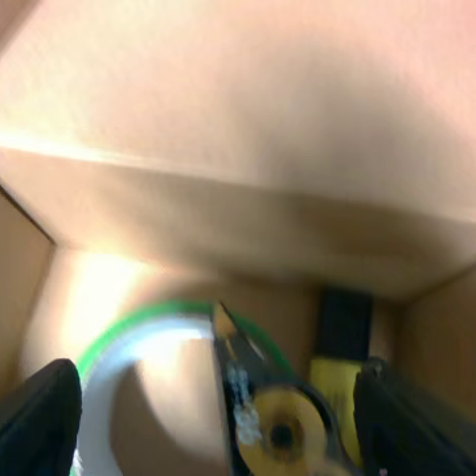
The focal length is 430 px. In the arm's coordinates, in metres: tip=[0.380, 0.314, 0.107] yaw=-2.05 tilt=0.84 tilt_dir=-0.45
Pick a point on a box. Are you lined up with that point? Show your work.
Box: at (234, 151)
Where the gripper would land, going straight down: (219, 402)
Error right in the picture ≈ 0.005 m
Error up in the picture ≈ 0.073 m
Picture right, in the arm's axes = (cos(yaw), sin(yaw)) = (cos(-2.05), sin(-2.05)) = (-0.461, -0.887)
Picture up, in the arm's axes = (-sin(yaw), cos(yaw)) = (0.887, -0.461)
Move = error right * picture right + error up * picture up = 0.005 * (-0.461, -0.887) + 0.073 * (0.887, -0.461) = (0.062, -0.038) m
Target = tip + move = (0.380, 0.314) + (0.062, -0.038) = (0.442, 0.276) m
Distance to move = sqrt(0.062^2 + (-0.038)^2) = 0.073 m
Lined up (within 0.02 m)? 0.073 >= 0.02, so no
